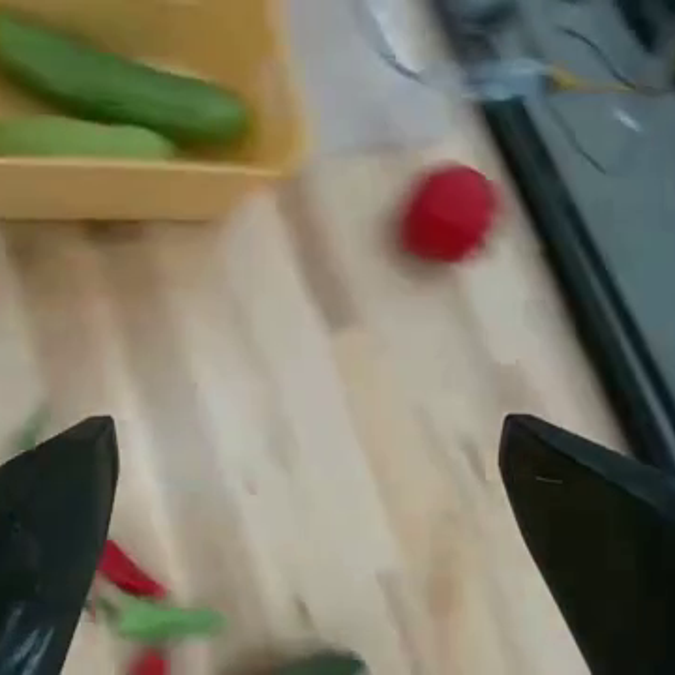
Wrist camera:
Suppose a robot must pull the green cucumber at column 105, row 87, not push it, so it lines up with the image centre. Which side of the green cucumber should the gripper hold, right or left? Right.
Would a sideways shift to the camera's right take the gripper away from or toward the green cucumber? Away from.
